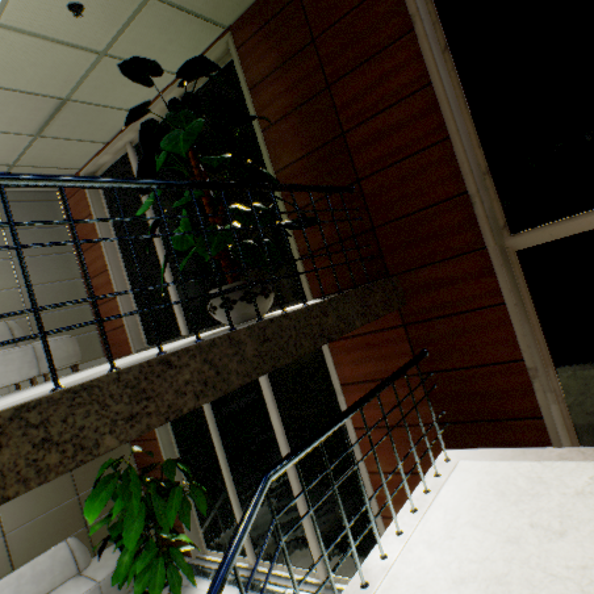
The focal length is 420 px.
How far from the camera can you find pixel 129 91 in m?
5.48

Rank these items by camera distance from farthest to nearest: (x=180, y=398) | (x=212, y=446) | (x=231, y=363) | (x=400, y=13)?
(x=212, y=446) → (x=400, y=13) → (x=231, y=363) → (x=180, y=398)

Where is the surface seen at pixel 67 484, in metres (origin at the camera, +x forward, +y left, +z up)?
(7.19, 3.61, -2.95)

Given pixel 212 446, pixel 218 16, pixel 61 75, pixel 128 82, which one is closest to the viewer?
pixel 218 16

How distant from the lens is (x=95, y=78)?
504cm

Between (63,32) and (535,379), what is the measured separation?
549 cm

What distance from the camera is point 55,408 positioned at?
1.71m

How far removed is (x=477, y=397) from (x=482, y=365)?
310 mm

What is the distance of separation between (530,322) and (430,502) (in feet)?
5.55

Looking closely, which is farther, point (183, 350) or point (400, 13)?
point (400, 13)

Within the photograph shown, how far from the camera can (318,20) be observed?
13.2ft

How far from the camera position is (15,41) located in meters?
4.17

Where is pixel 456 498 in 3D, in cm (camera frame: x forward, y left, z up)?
(323, -123, -153)

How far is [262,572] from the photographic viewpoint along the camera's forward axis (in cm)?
627

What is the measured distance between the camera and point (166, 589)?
614 cm

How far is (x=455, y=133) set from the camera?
3406 mm

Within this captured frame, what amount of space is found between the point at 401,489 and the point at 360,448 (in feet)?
1.89

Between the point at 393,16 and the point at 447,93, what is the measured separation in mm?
892

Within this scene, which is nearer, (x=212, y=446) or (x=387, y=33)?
(x=387, y=33)

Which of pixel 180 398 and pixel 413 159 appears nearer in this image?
pixel 180 398

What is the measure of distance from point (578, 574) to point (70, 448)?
8.35 ft

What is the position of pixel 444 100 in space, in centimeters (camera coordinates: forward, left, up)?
(340, -127, 168)

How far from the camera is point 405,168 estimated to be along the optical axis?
377 centimetres
